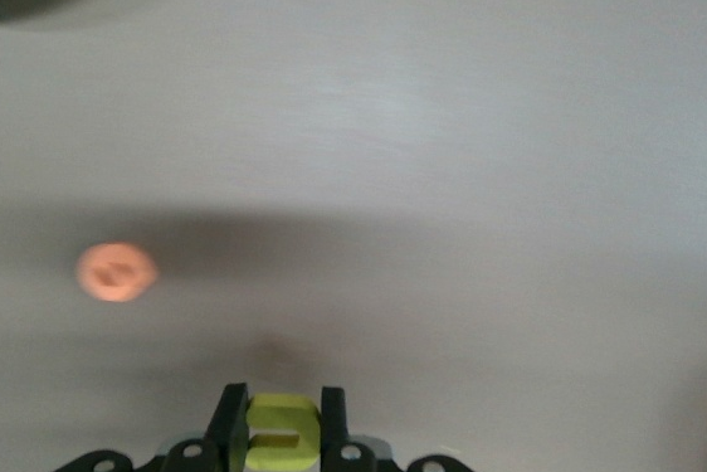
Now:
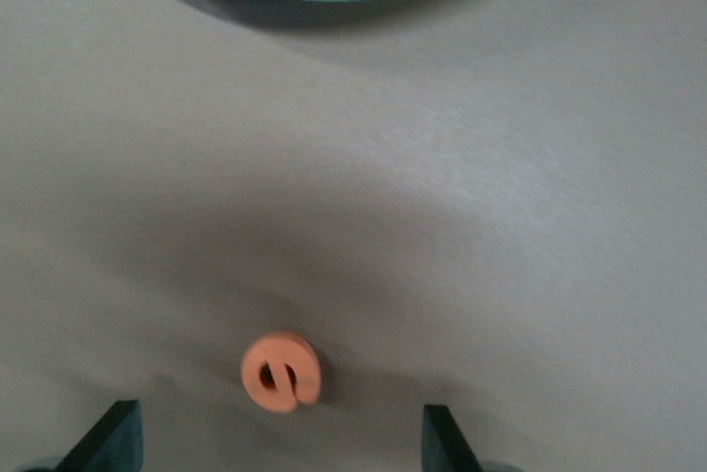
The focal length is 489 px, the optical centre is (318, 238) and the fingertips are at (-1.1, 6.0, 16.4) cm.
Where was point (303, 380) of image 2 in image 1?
[139, 268]
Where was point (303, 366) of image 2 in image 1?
[132, 259]
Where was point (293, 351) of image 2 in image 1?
[116, 251]
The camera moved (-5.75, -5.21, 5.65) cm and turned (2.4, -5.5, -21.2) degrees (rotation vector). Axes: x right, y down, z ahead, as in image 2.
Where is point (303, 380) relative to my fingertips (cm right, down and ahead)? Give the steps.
Same point in image 1: (139, 268)
Lens distortion: small
Without the rotation = (139, 268) rotated by (-2.4, 5.5, 21.2) degrees = (187, 230)
Parallax in y = 230 - 380 = -150 px
Pixels from centre = 230 - 238 = -8 px
Depth = (focal length * move down - pixels from centre * move ahead) / parallax = (489 * (-5.21) - (-8) * 5.65) / (-150) = (-2547.69 - (-45.2)) / (-150) = -2502.49 / (-150) = 16.7 cm
Right of the camera = (x - centre x) * depth / focal length = (303 - 318) * 16.7 / 489 = -0.5 cm
Down from the camera = (y - centre y) * depth / focal length = (380 - 238) * 16.7 / 489 = 4.8 cm
Offset = (right, down, depth) - fingertips = (-0.5, 4.8, 16.7) - (-1.1, 6.0, 16.4) = (0.6, -1.2, 0.3) cm
Would the fingertips close on that exact spot? maybe
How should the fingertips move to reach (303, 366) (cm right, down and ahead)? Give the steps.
Same point in image 1: (132, 259)
Lens distortion: small
Without the rotation = (132, 259) rotated by (-2.4, 5.5, 21.2) degrees = (184, 220)
Parallax in y = 220 - 366 = -146 px
Pixels from centre = 220 - 238 = -18 px
Depth = (focal length * move down - pixels from centre * move ahead) / parallax = (489 * (-5.21) - (-18) * 5.65) / (-146) = (-2547.69 - (-101.7)) / (-146) = -2445.99 / (-146) = 16.8 cm
Right of the camera = (x - centre x) * depth / focal length = (303 - 318) * 16.8 / 489 = -0.5 cm
Down from the camera = (y - centre y) * depth / focal length = (366 - 238) * 16.8 / 489 = 4.4 cm
Offset = (right, down, depth) - fingertips = (-0.5, 4.4, 16.8) - (-1.1, 6.0, 16.4) = (0.6, -1.6, 0.4) cm
Would the fingertips close on that exact spot? maybe
